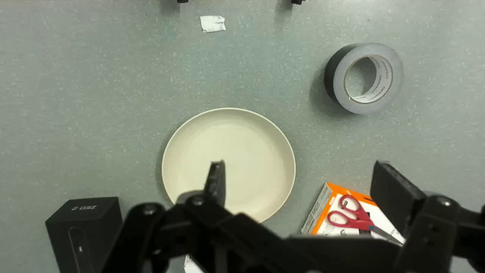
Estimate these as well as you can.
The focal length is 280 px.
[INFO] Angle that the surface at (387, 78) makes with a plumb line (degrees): 5
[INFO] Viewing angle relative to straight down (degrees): 18
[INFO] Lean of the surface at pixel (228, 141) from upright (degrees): 89
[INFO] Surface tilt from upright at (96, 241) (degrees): 86
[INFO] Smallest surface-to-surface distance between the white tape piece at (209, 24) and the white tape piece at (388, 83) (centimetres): 19
